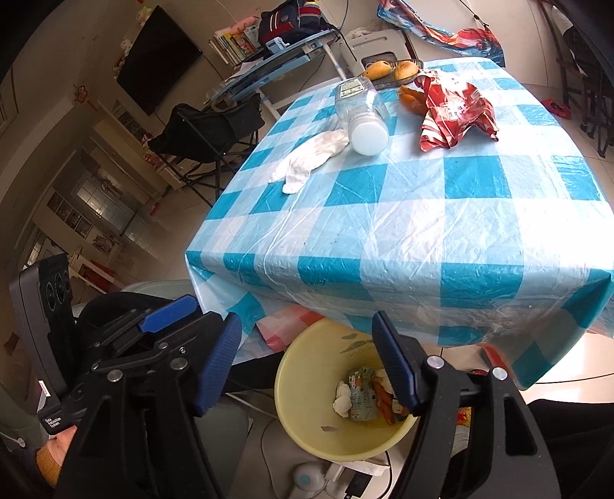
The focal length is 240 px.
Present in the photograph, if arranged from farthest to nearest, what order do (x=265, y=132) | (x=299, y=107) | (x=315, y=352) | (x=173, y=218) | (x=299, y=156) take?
1. (x=173, y=218)
2. (x=265, y=132)
3. (x=299, y=107)
4. (x=315, y=352)
5. (x=299, y=156)

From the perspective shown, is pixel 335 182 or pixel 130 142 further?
pixel 130 142

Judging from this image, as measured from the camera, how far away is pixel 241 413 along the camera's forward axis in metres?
0.450

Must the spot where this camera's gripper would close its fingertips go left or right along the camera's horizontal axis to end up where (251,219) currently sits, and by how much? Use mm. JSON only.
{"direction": "left", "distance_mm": 67}

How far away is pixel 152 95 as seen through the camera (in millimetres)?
1571

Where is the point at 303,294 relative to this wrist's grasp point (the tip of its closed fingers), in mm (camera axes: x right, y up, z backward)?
(-4, 0, -102)

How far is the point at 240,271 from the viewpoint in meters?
0.246

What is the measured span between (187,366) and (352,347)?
0.409 metres

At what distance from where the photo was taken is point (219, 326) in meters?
0.096

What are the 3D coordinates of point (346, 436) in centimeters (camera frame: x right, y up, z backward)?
(6.6, -30.1, -31.1)

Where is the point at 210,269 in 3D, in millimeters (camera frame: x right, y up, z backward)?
(-127, -16, -294)

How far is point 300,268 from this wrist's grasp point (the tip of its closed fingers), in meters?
0.066

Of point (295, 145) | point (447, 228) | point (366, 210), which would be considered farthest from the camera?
point (295, 145)

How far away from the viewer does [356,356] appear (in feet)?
1.488

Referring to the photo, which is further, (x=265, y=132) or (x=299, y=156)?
(x=265, y=132)

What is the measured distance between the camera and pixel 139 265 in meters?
1.986

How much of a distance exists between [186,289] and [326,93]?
0.632 metres

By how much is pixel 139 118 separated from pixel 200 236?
301.1 centimetres

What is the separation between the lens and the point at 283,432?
493mm

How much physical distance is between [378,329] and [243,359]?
13.55 inches

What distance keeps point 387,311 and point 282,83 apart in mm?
1735

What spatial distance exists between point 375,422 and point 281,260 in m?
0.421

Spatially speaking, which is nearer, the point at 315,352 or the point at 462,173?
the point at 462,173

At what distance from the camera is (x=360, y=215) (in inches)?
7.21

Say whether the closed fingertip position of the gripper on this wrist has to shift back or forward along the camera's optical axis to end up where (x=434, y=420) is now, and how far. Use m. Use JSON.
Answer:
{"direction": "back", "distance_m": 0.084}

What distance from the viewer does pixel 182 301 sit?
0.611 ft

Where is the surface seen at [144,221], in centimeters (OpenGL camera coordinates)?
(-256.4, 57.3, -305.5)
